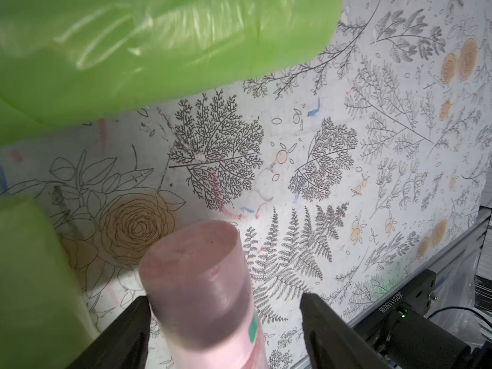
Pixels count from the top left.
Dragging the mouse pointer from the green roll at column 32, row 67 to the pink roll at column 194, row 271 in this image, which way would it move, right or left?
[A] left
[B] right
B
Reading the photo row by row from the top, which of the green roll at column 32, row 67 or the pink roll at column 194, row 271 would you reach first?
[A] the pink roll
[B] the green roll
B
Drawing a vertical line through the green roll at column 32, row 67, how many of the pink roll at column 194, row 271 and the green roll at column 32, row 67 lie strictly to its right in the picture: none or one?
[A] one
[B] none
A
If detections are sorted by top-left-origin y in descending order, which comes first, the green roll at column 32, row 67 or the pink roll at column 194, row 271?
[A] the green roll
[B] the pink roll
B
